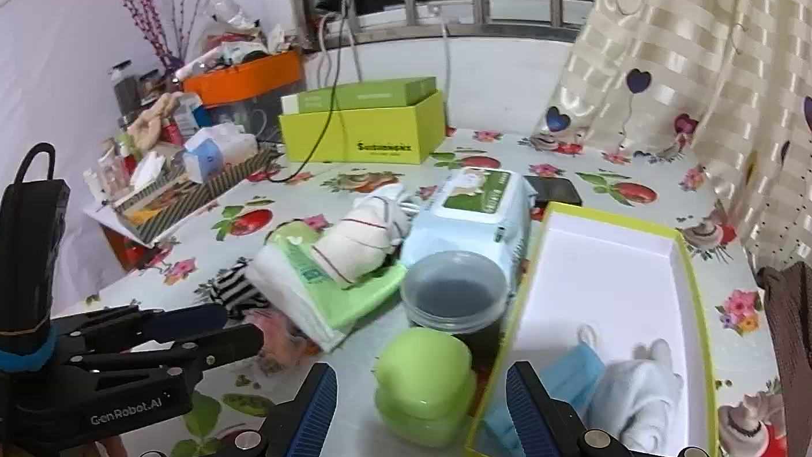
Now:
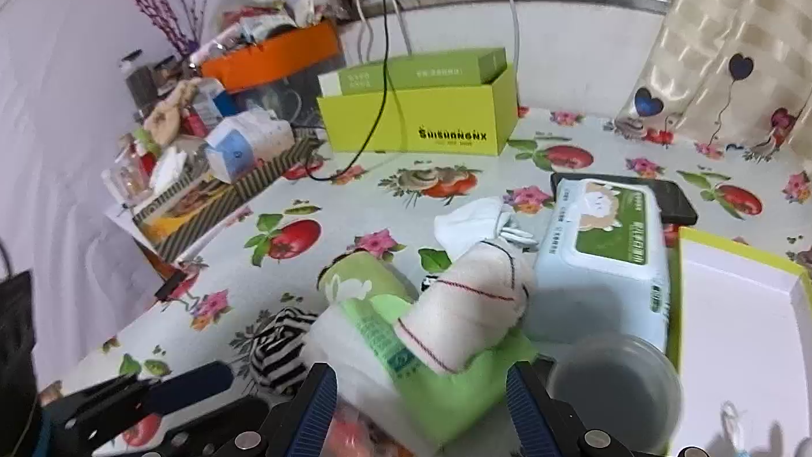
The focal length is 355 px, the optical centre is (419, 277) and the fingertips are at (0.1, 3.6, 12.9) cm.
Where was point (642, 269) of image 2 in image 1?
[491, 216]
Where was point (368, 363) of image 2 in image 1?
[290, 278]
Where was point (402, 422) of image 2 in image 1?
[310, 317]
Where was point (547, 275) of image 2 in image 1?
[419, 223]
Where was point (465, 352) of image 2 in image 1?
[353, 263]
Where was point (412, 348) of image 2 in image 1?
[319, 263]
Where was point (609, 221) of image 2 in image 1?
[473, 190]
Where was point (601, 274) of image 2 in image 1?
[458, 221]
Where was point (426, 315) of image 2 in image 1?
[329, 239]
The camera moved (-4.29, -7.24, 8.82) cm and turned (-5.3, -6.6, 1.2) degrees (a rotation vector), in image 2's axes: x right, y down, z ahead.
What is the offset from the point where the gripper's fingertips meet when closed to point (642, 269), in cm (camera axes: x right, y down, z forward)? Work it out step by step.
Same point in image 1: (491, 216)
Lens distortion: too large to triangulate
Depth ≈ 18.1 cm
Right of the camera ≈ 13.3 cm
Down from the camera ≈ -0.5 cm
From the fingertips = (right, down, depth) - fingertips = (13.3, -0.5, 18.1) - (0.1, 3.6, 12.9) = (13.2, -4.1, 5.2) cm
Between the fingers? no
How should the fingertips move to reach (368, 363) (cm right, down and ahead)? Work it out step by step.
Same point in image 1: (290, 278)
Lens distortion: small
Corrected for the turn = (290, 278) rotated by (5.3, 6.6, -1.2) degrees = (334, 248)
Disparity in y = 248 - 363 = -115 px
Pixels from centre = 248 - 277 = -29 px
Depth = (focal length * move down - pixels from centre * move ahead) / disparity = (355 * (-7.24) - (-29) * 8.82) / (-115) = (-2570.2 - (-255.78)) / (-115) = -2314.42 / (-115) = 20.1 cm
Right of the camera ≈ -3.0 cm
Down from the camera ≈ 5.0 cm
From the fingertips = (right, down, depth) - fingertips = (-3.0, 5.0, 20.1) - (0.1, 3.6, 12.9) = (-3.1, 1.4, 7.2) cm
Between the fingers? no
